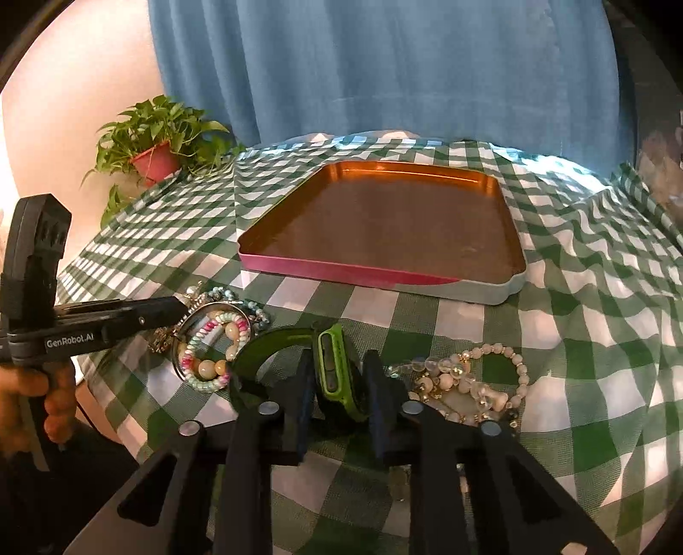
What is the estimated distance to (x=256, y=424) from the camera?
0.211ft

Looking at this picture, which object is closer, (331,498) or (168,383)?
(331,498)

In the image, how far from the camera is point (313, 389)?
86 mm

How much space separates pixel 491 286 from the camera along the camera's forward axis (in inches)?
5.59

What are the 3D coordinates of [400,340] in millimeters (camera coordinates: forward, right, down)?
(149, 35, 29)

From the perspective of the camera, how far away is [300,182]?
14.04 inches

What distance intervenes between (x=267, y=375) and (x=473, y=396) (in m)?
0.114

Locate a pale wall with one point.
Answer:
(86, 86)

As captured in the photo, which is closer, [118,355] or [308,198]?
[118,355]

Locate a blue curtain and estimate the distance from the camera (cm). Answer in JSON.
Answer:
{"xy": [384, 68], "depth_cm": 41.8}

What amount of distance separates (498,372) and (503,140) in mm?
475

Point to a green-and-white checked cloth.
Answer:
[576,273]

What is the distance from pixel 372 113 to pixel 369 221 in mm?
416

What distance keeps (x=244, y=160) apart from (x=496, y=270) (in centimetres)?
65.5

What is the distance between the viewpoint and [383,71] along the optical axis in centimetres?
42.3

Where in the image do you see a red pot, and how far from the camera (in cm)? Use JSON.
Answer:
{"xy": [156, 164], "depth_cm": 51.1}

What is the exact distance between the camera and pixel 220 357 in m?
0.157

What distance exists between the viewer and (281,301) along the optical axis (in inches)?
7.43

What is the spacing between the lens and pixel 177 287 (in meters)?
0.222

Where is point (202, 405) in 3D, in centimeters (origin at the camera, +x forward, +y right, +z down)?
(13.1, -8.2, 6.9)
